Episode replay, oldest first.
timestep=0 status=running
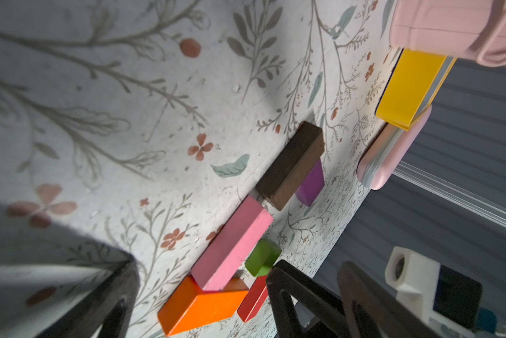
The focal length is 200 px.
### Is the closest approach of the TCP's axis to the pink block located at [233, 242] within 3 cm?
Yes

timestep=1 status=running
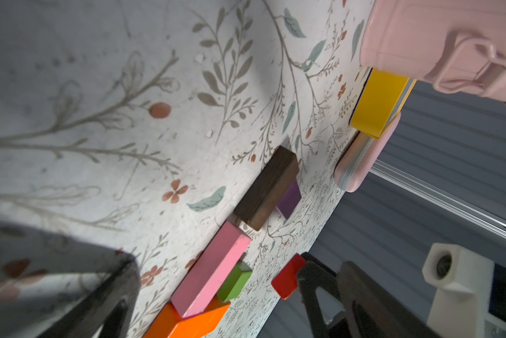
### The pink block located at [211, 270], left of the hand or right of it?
Left

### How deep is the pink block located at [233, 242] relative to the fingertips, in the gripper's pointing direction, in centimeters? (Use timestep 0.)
Roughly 3.1 cm

